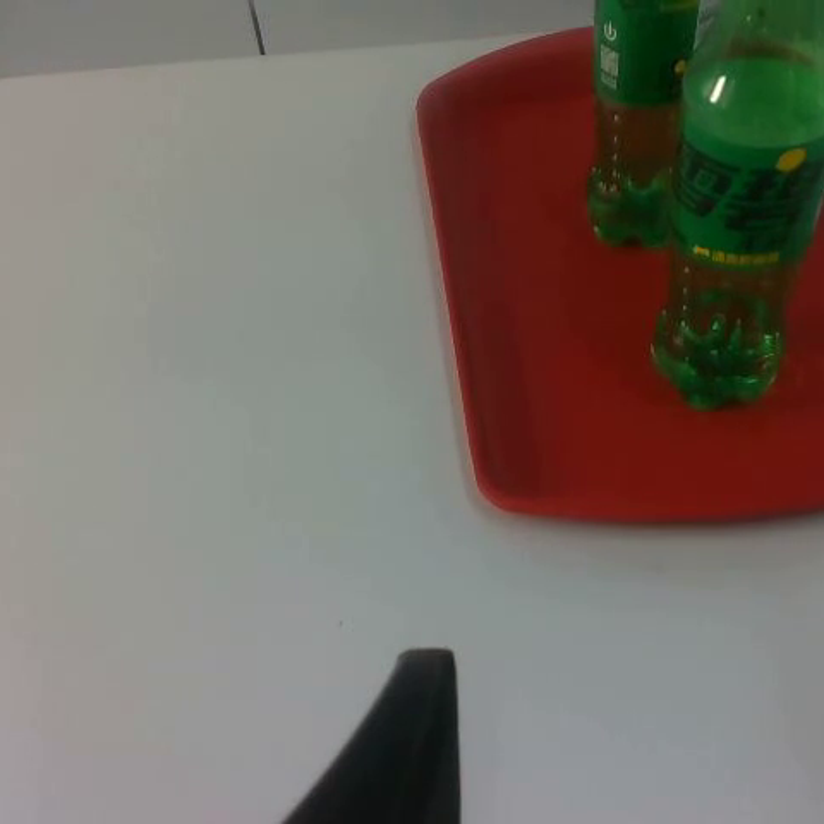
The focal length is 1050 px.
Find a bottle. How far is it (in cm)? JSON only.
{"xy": [764, 86], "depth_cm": 38.4}
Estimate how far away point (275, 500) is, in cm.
48.5
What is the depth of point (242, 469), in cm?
49.8
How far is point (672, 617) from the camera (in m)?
0.441
